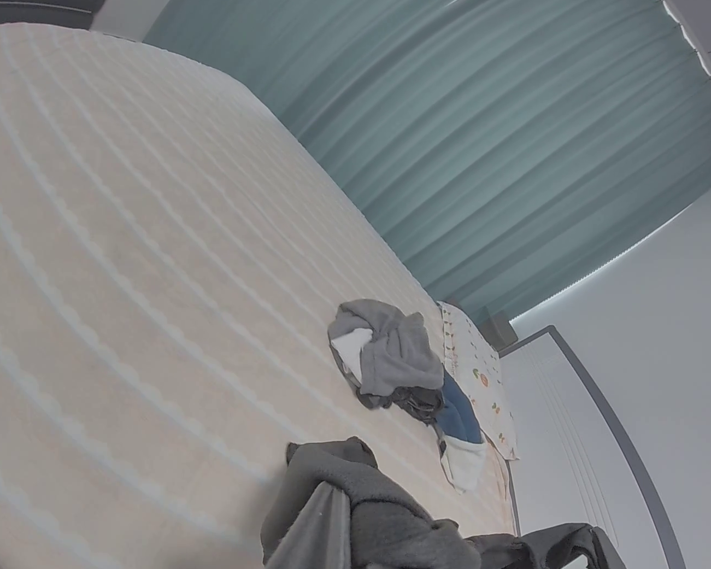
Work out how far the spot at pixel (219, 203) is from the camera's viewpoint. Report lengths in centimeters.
Somewhere near 50.7 cm.
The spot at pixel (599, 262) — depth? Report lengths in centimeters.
Around 142.0 cm.
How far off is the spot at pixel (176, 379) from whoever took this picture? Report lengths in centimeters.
25.6 cm, roughly.
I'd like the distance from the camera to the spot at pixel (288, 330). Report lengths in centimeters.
I'd estimate 44.5 cm.
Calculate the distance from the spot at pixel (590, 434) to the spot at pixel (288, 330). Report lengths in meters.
Somewhere around 1.022 m.
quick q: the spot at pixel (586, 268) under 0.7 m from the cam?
No.
